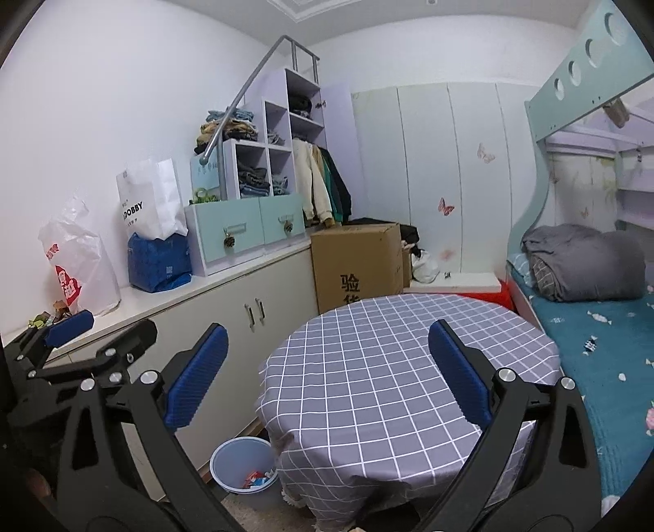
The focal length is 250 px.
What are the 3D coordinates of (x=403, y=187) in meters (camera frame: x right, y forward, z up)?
(0.562, 1.792, 0.484)

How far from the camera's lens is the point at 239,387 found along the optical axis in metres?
0.915

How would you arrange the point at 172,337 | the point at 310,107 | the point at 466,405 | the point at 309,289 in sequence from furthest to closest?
1. the point at 310,107
2. the point at 309,289
3. the point at 172,337
4. the point at 466,405

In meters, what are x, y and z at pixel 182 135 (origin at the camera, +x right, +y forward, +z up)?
(-0.801, 1.110, 0.640)

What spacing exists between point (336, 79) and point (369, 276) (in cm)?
169.1

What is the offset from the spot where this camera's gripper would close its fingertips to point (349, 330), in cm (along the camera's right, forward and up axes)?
(4.6, 43.1, -14.5)

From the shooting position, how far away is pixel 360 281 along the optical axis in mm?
1326

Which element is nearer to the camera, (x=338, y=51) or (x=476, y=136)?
(x=476, y=136)

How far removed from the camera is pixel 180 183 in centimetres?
115.5

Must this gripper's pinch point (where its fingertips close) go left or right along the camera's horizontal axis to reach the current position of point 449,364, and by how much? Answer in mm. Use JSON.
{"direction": "right", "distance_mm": 48}

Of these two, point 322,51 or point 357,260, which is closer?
point 357,260

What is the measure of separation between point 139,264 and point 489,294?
1864 millimetres

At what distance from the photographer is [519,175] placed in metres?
1.374

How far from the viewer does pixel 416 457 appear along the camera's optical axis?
0.211m

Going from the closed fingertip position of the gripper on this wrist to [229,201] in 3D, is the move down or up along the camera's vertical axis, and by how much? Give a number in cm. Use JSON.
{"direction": "up", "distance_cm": 25.7}

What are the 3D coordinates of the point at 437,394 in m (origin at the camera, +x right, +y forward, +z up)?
(0.165, 0.314, -0.218)

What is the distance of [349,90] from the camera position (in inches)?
67.20

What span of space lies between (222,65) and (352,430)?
1.982 metres

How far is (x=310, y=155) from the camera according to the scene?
1547 millimetres

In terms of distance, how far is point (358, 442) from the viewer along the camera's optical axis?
253mm

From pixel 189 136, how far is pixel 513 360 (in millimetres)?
1616

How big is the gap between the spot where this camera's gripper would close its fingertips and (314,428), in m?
0.261

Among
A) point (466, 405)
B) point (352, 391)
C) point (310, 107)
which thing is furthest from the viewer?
point (310, 107)

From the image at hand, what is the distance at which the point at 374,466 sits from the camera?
210 millimetres

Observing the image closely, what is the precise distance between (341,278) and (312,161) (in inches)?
30.07

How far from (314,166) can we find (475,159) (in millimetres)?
1160

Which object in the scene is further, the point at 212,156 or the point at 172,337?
the point at 212,156
